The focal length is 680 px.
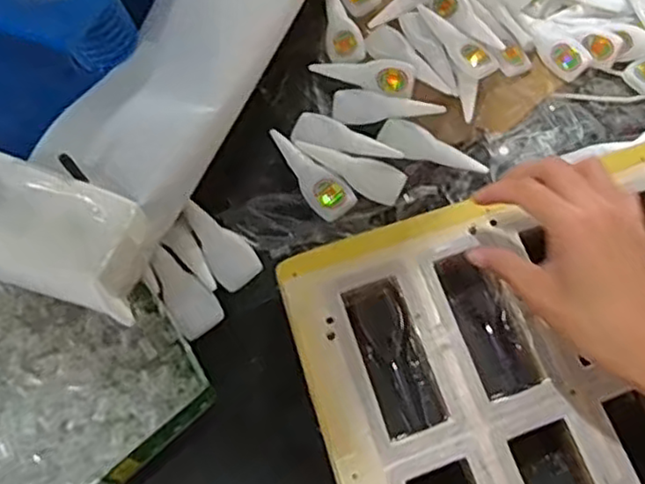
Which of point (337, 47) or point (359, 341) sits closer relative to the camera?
point (359, 341)

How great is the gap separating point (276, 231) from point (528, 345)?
19.0 centimetres

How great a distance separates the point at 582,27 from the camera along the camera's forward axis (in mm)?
523

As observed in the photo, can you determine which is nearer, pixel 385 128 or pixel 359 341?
pixel 359 341

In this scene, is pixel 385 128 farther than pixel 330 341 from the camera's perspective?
Yes

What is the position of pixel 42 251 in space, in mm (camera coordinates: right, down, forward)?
(-162, 3, 417)

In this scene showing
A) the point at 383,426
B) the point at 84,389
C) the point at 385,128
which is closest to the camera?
the point at 383,426

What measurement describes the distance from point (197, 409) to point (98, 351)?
0.074 meters

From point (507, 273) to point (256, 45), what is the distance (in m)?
0.235

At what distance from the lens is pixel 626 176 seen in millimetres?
455

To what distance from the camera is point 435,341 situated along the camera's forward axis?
16.58 inches

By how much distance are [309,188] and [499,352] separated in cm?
17.7

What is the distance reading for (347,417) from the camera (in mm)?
408

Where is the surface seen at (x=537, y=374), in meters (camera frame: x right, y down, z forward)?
(0.132, 0.079, 0.414)

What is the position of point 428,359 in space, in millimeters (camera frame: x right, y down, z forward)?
(66, 69, 420)

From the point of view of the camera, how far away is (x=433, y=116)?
1.696 ft

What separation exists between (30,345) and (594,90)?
454mm

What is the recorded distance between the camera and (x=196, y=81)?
0.447 metres

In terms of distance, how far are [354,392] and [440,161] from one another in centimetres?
18.3

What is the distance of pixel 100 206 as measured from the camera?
41.4cm

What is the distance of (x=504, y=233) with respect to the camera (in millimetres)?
443

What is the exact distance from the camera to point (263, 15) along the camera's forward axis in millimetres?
477

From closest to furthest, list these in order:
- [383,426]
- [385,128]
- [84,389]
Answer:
[383,426] < [84,389] < [385,128]
